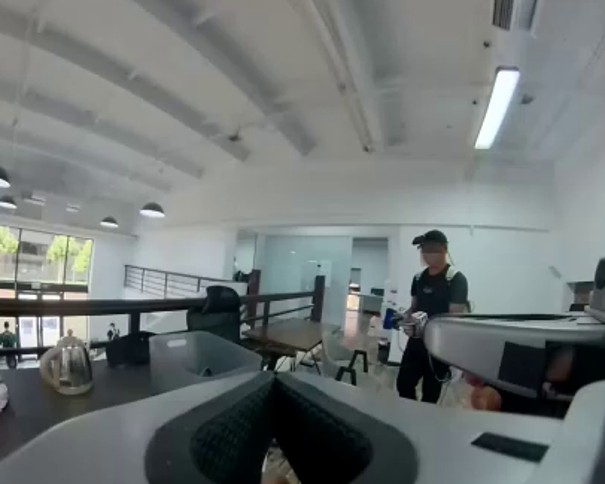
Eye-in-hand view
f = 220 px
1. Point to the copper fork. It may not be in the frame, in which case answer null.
null
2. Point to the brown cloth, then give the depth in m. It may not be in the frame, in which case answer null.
null
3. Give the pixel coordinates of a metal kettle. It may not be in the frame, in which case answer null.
<69, 364>
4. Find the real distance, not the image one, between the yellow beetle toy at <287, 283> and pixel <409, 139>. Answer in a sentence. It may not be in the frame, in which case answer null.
null
